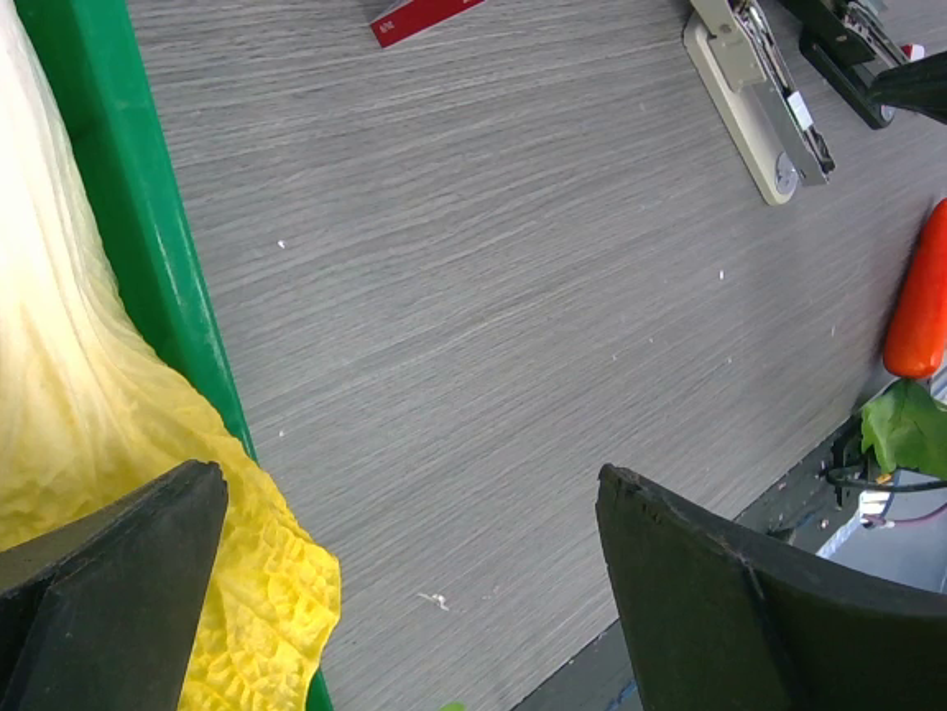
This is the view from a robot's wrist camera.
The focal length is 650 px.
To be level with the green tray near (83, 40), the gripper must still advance 7 cm.
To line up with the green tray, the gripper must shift left.
